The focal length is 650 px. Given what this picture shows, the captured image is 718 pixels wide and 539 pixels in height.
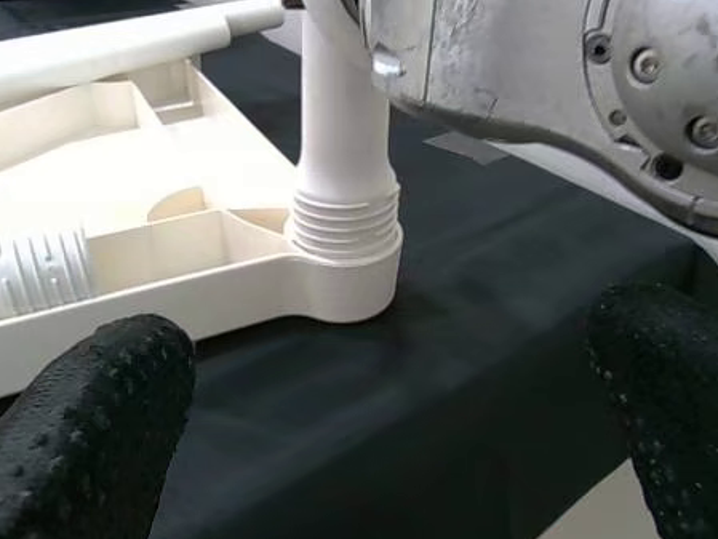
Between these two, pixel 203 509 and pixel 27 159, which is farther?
pixel 27 159

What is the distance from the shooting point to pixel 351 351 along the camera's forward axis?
10.82 inches

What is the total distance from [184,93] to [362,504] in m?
0.337

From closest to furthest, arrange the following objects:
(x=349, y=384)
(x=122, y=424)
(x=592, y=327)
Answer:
(x=122, y=424), (x=592, y=327), (x=349, y=384)

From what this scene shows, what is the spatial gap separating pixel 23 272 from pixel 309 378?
11.3 centimetres

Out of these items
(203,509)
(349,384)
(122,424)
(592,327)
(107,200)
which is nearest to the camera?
(122,424)

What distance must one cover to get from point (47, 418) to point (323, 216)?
0.190 metres

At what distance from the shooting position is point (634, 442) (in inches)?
3.47

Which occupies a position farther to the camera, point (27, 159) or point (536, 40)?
point (27, 159)

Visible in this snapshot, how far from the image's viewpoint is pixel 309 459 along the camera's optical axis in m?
0.233

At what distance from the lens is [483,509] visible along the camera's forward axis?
28.1 centimetres

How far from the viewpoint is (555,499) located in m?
0.315

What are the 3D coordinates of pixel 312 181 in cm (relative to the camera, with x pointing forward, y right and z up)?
(25.0, -1.8, 3.4)

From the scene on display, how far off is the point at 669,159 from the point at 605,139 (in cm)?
1.1

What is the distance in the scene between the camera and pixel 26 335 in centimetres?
22.2

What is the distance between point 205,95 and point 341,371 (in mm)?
280

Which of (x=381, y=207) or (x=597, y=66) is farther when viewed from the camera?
(x=381, y=207)

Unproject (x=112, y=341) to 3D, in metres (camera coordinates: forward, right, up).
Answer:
(0.082, -0.031, -0.009)

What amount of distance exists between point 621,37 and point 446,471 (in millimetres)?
201

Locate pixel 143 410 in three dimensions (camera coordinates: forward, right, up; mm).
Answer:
(80, -27, -17)

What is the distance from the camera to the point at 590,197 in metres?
0.405

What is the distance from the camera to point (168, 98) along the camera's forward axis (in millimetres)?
461

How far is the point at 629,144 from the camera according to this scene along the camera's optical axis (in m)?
0.111
